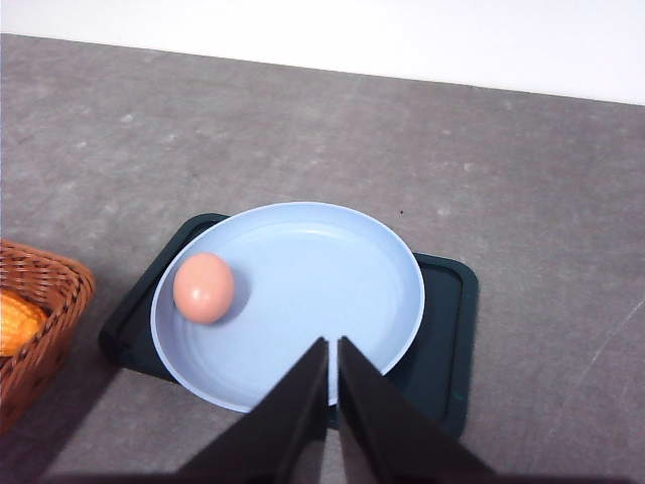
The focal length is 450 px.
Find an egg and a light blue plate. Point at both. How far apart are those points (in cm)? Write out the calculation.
Egg: pixel (203, 284), depth: about 32.3 cm
Light blue plate: pixel (320, 269), depth: about 37.7 cm
Offset across the image: about 8.3 cm
Depth offset = 37.7 - 32.3 = 5.4 cm
Straight-line distance = sqrt(offset across the image^2 + depth offset^2) = sqrt(8.3^2 + 5.4^2) = 9.9 cm
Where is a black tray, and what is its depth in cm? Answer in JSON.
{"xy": [430, 375], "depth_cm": 31.4}
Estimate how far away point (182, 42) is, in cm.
71.4
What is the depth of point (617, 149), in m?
0.518
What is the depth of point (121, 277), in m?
0.387
